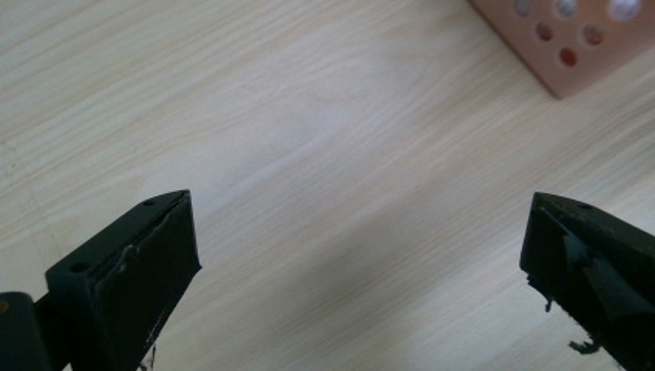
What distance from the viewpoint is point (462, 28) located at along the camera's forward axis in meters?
0.17

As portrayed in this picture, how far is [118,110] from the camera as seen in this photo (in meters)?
0.18

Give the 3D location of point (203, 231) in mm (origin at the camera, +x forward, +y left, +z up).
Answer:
(161, 60, -22)

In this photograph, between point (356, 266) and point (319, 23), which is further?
point (319, 23)

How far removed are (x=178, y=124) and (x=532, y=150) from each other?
17.5cm

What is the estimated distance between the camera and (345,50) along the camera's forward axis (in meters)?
0.18

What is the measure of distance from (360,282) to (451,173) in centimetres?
6.6

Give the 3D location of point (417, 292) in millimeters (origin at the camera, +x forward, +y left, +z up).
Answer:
(148, -40, -47)

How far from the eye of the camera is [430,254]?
15.1cm

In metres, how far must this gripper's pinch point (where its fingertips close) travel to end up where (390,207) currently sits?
0.05

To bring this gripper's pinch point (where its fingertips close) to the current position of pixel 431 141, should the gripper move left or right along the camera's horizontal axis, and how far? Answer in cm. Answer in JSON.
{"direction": "right", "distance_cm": 4.1}

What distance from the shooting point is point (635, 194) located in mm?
151

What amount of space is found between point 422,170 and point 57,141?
0.19 meters

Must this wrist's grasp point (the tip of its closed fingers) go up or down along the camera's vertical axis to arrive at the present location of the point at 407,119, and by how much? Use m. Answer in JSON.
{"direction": "up", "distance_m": 0.040}

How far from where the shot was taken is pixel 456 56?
17.0cm

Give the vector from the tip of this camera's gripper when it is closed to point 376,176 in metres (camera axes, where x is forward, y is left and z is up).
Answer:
(0.047, -0.014, 0.012)

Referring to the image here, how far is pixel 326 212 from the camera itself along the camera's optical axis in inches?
6.23

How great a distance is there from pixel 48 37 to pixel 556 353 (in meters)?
0.30

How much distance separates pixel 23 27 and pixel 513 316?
0.983 ft

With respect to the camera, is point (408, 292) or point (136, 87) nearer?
point (408, 292)

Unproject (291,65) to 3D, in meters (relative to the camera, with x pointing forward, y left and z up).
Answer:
(0.176, 0.019, 0.063)

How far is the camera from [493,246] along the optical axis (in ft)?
0.49

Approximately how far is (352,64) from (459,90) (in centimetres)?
5.5

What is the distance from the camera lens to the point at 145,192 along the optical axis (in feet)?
0.55
